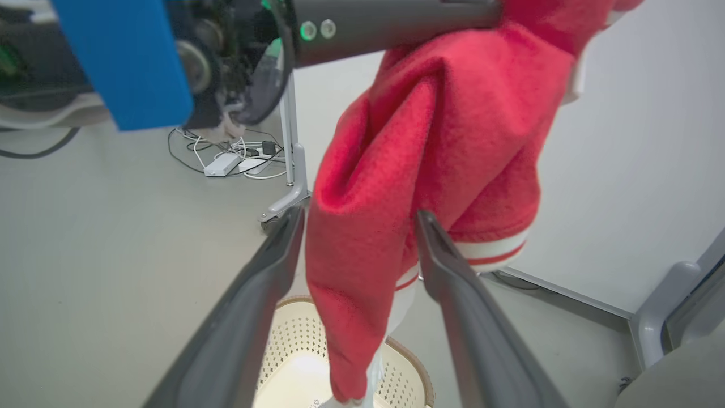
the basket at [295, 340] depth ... 0.535 m
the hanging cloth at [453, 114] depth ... 0.084 m
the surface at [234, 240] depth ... 0.859 m
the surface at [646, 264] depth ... 0.531 m
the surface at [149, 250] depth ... 0.805 m
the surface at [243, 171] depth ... 1.243 m
